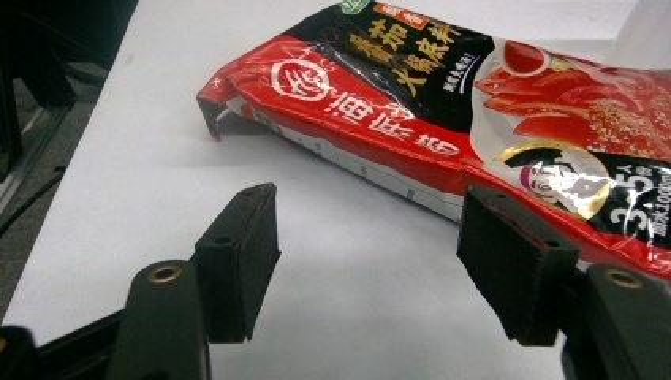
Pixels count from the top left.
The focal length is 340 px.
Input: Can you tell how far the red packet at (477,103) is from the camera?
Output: 164 mm.
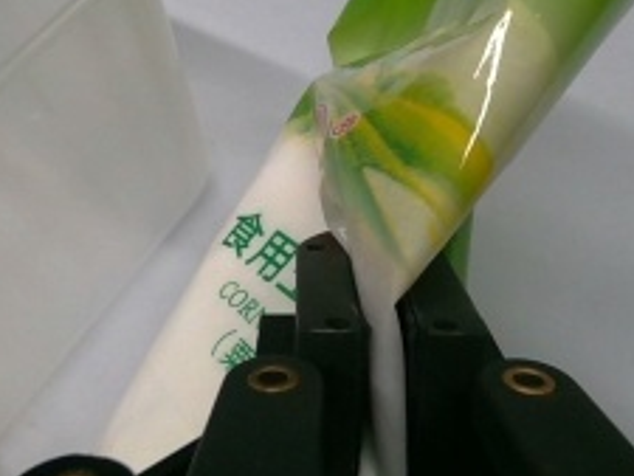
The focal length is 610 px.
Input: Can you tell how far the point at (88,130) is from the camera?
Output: 137 mm.
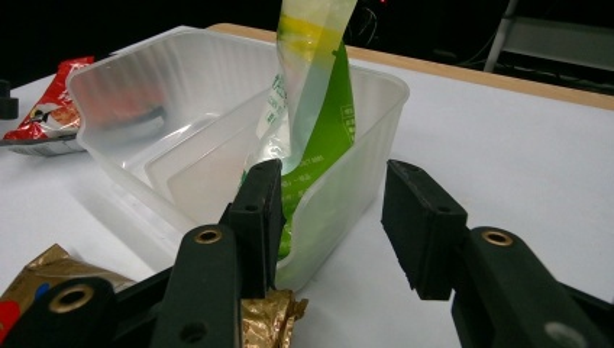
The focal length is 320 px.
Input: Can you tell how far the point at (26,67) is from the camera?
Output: 875 mm.
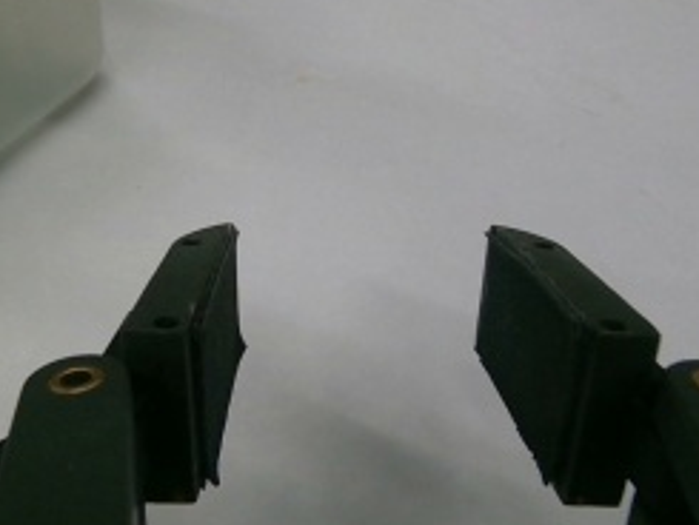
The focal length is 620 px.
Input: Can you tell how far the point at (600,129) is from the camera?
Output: 200 mm.
